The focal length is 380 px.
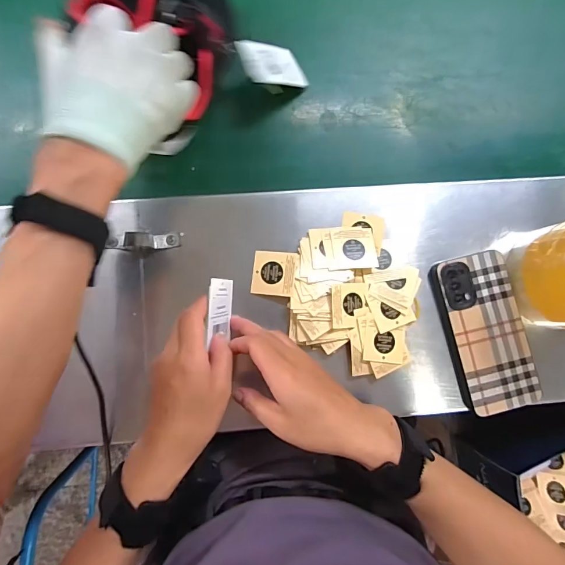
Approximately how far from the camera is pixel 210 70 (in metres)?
0.343

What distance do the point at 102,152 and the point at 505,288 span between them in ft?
1.295

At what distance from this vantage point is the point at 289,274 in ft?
1.259

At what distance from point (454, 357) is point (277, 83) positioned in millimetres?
341

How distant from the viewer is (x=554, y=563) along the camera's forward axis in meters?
0.297

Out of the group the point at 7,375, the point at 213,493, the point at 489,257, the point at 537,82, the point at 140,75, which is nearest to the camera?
the point at 7,375

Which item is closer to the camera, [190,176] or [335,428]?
[335,428]

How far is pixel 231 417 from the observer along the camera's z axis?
1.323ft

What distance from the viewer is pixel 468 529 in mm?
306

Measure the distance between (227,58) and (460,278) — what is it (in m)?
0.320

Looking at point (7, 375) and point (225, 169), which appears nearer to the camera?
point (7, 375)

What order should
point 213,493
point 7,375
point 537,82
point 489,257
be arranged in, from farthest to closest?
point 537,82
point 489,257
point 213,493
point 7,375

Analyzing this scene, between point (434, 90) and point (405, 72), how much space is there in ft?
0.142

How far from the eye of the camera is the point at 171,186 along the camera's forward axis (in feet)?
1.340

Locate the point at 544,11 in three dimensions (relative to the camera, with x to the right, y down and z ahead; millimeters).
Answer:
(317, -327, 462)

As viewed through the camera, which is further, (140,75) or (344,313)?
(344,313)

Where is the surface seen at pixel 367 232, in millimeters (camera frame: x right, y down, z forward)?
(88, -52, 398)

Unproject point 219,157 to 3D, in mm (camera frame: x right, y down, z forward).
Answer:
(-69, -137, 416)

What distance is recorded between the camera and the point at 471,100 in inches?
17.69

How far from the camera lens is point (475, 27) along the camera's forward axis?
1.514 feet

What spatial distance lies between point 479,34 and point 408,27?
83 mm

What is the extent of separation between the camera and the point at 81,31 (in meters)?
0.271
